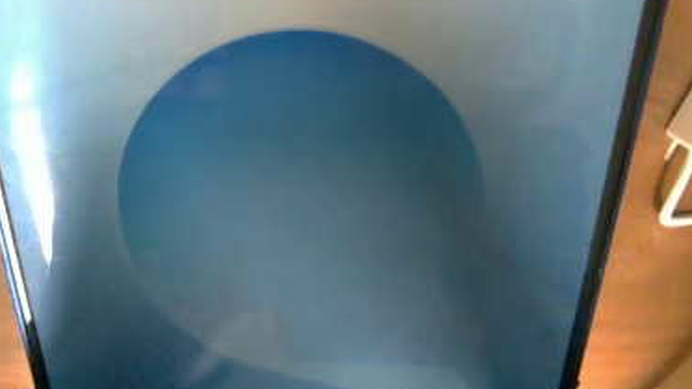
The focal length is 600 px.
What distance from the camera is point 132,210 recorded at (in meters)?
0.073

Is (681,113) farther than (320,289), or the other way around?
(681,113)

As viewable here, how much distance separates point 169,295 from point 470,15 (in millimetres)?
50

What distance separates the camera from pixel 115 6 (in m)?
0.065

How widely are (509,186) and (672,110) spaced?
1.385 feet

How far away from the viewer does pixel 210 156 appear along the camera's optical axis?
7.2 cm

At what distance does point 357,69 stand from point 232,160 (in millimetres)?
18

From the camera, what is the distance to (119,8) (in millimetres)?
65

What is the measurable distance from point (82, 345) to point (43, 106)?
3.3 cm

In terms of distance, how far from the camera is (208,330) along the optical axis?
8.0cm

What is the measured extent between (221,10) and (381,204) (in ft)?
0.096

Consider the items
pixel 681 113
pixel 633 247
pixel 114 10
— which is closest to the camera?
pixel 114 10

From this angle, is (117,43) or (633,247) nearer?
(117,43)

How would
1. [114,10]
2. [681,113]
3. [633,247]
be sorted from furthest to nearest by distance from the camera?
[633,247]
[681,113]
[114,10]

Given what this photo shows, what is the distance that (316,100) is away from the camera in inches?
2.76

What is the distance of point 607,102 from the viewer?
0.238 feet

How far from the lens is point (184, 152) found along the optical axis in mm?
71

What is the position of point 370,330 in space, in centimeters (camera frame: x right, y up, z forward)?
(0.3, -1.8, 8.1)

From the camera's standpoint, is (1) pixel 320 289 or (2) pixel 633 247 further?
(2) pixel 633 247

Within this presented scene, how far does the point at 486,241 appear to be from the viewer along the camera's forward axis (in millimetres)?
78

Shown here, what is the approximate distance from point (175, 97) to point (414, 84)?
0.028 metres

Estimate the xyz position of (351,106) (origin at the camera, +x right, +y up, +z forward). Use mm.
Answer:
(0, 10, 71)

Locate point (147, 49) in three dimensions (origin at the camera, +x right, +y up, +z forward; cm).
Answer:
(-2.2, 1.6, 6.7)
